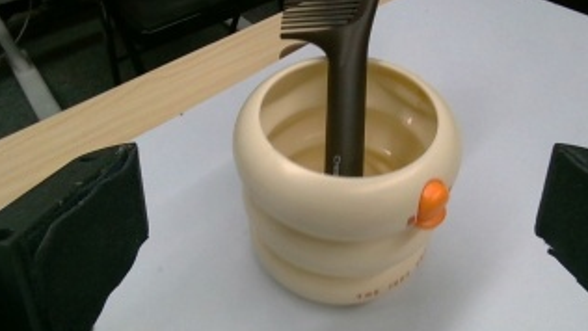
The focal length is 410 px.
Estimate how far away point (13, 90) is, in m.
1.378
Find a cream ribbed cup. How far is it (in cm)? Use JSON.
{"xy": [347, 203], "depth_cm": 15.2}
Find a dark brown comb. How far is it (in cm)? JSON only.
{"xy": [341, 36], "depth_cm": 17.8}
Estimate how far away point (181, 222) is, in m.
0.254
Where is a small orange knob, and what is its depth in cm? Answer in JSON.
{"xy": [428, 203], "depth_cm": 15.5}
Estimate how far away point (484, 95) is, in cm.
33.9
